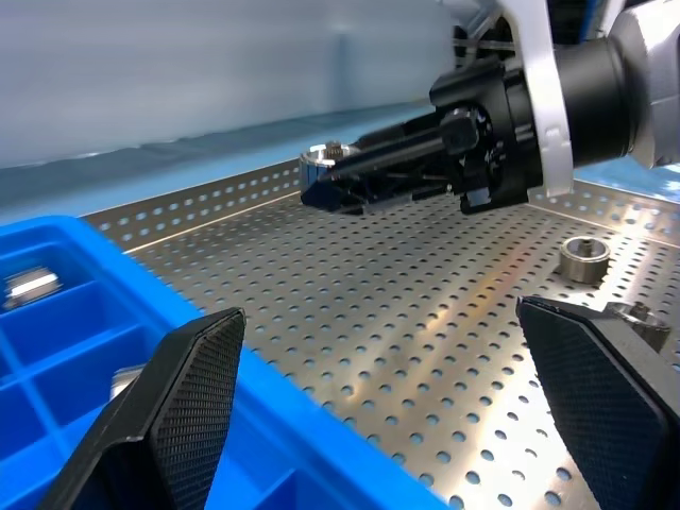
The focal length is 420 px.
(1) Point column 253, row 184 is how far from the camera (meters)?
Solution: About 0.440 meters from the camera.
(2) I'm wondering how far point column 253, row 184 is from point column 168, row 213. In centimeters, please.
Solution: My estimate is 9.7 centimeters.
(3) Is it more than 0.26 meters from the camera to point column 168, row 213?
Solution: yes
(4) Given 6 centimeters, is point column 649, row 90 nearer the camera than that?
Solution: no
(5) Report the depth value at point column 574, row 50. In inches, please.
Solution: Approximately 5.7 inches.
